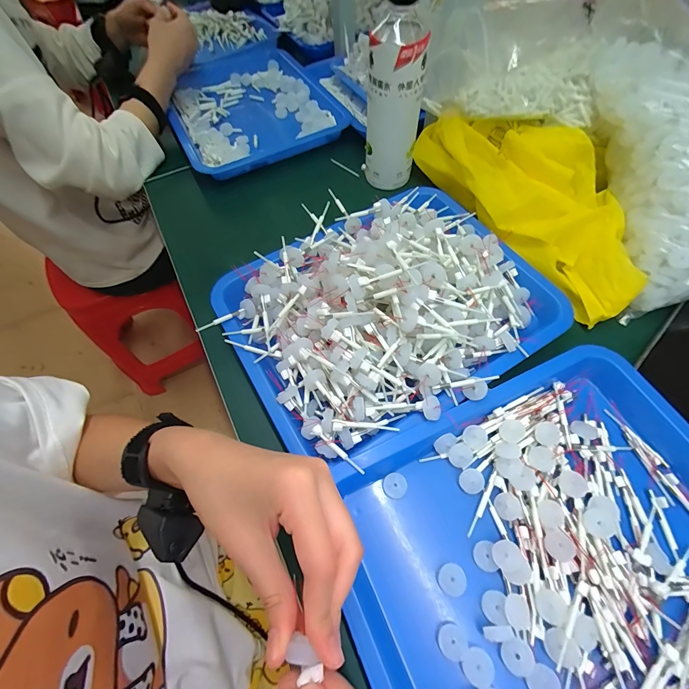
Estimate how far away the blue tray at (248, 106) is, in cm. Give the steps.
Edge pixels: (176, 140), (322, 87)
Actual size ~ 28.0 cm
Apparent size = sqrt((322 - 176)**2 + (140 - 87)**2) = 155 px
Focal length ~ 340 px
Distance from the camera = focal length * actual size / apparent size = 340 * 28.0 / 155 = 61.4 cm
